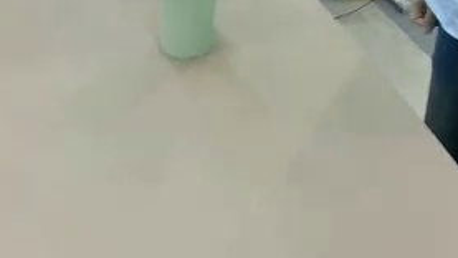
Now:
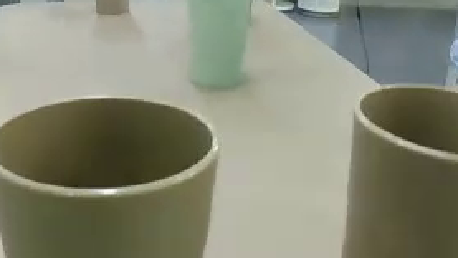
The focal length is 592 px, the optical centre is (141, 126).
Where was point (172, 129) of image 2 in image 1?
out of view
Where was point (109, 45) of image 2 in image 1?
out of view
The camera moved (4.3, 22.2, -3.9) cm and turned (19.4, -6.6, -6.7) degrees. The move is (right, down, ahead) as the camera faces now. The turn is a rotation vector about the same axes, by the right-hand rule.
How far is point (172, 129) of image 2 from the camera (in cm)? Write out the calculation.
Match in image 1: out of view, so can't triangulate
Depth by eye ≈ 25.4 cm
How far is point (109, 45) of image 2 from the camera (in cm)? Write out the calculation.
Match in image 1: out of view, so can't triangulate
Depth by eye ≈ 94.9 cm
